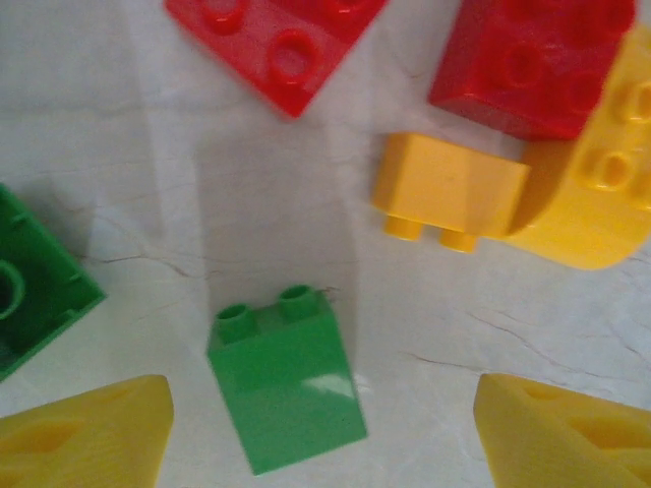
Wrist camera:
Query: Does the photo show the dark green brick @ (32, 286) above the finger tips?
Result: yes
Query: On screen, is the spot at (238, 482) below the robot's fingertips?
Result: yes
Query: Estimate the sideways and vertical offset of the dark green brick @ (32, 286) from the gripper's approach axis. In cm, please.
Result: 6.4 cm left, then 2.7 cm up
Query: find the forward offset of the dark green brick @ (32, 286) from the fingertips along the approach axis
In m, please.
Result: 0.006 m
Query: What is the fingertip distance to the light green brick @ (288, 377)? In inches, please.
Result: 0.4 in
